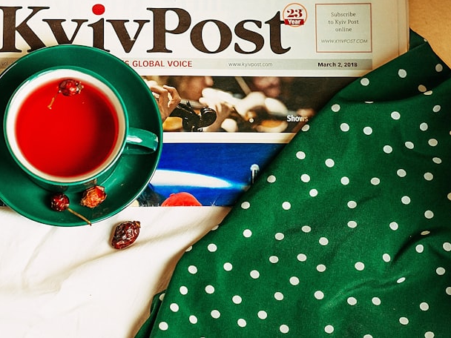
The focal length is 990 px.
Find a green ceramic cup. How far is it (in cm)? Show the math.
Position in the image: (70, 128)
Edges: (5, 113), (155, 149)
Apparent size = √((155 − 5)² + (149 − 113)²) = 154 px
True size ≈ 10.5 cm
Depth = focal length × true size / apparent size = 990 × 10.5 / 154 = 67.5 cm
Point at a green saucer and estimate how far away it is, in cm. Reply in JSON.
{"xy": [14, 175], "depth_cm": 69.7}
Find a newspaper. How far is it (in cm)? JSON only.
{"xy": [206, 24], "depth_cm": 73.1}
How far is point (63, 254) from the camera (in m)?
0.713
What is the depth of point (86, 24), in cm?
72.9
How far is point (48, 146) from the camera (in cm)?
67.7
